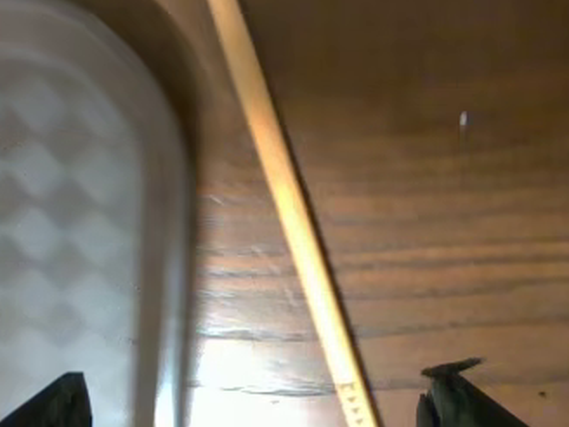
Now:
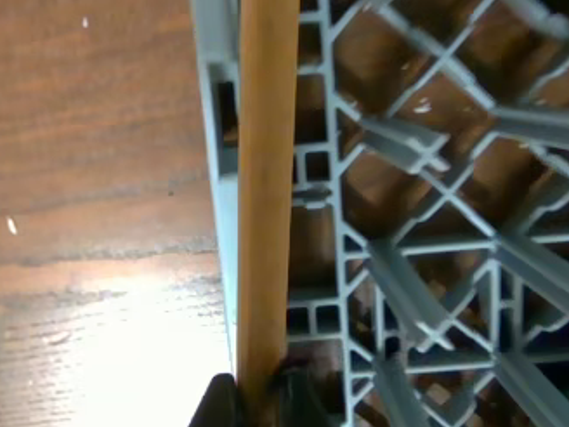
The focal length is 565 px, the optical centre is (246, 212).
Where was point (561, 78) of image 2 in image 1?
out of view
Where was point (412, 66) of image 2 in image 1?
out of view
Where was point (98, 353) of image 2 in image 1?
out of view
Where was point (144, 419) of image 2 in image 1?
out of view
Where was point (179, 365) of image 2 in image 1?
out of view
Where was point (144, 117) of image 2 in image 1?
[526, 273]
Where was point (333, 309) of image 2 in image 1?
out of view
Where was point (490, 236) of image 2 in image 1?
out of view
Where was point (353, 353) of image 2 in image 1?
out of view
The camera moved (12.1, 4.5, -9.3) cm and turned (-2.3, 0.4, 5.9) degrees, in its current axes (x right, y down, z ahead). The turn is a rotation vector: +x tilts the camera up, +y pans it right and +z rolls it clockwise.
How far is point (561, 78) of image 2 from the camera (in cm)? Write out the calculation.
Match in image 1: out of view, so can't triangulate
Estimated depth ≈ 23.0 cm
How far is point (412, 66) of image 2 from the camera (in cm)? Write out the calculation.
Match in image 1: out of view, so can't triangulate
Estimated depth ≈ 23.6 cm
